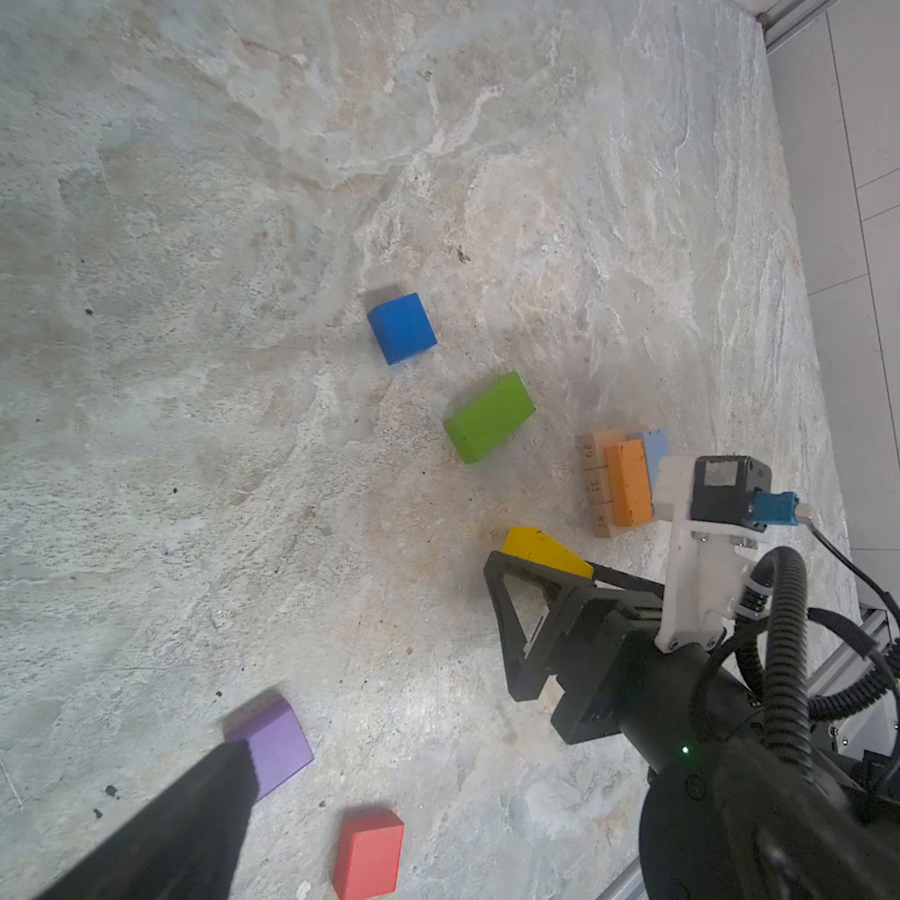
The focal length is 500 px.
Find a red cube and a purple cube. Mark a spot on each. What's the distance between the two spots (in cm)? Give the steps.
Red cube: at (368, 853), depth: about 25.8 cm
Purple cube: at (280, 741), depth: about 23.6 cm
Offset in the image plane: about 7.4 cm
Depth offset = 25.8 - 23.6 = 2.2 cm
Total distance = sqrt(offset in the image plane^2 + depth offset^2) = sqrt(7.4^2 + 2.2^2) = 7.7 cm
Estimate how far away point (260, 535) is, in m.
0.25
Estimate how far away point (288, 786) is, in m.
0.25
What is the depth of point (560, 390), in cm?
37.9
